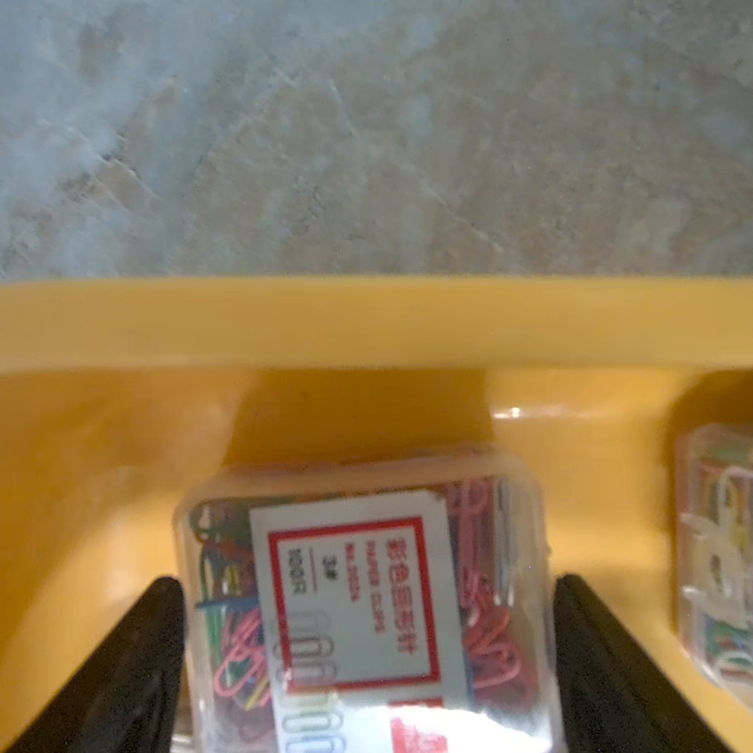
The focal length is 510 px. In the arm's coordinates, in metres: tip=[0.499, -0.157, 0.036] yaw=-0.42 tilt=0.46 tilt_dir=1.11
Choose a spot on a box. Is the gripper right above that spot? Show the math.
Box: at (362, 623)
Spot straight below the gripper: (368, 596)
Error right in the image ≈ -0.001 m
Error up in the image ≈ -0.003 m
Image right, in the arm's axes = (cos(yaw), sin(yaw)) = (cos(-0.42), sin(-0.42)) = (0.913, -0.408)
Image up, in the arm's axes = (-sin(yaw), cos(yaw)) = (0.408, 0.913)
Move = error right * image right + error up * image up = -0.001 * (0.913, -0.408) + (-0.003) * (0.408, 0.913) = (-0.002, -0.002) m
Goal = tip + move = (0.499, -0.157) + (-0.002, -0.002) = (0.497, -0.159) m
Length of the move = sqrt((-0.002)^2 + (-0.002)^2) = 0.003 m
Lined up (within 0.02 m)? 0.003 < 0.02, so yes
